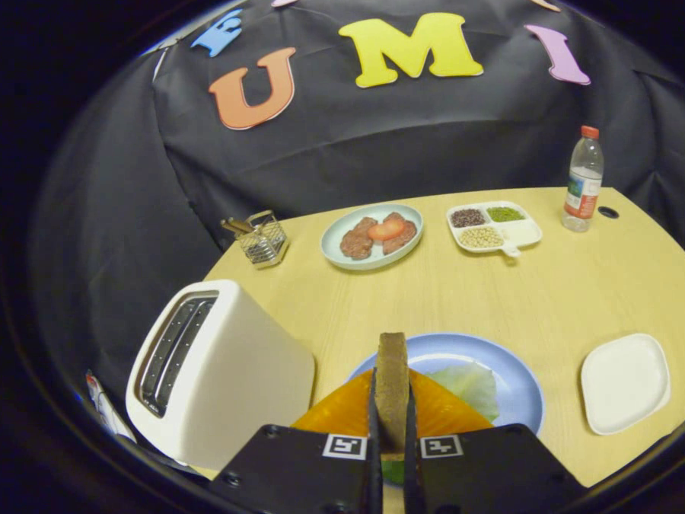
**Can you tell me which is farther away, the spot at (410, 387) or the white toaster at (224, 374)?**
The white toaster at (224, 374).

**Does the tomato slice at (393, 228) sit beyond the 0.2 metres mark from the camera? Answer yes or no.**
yes

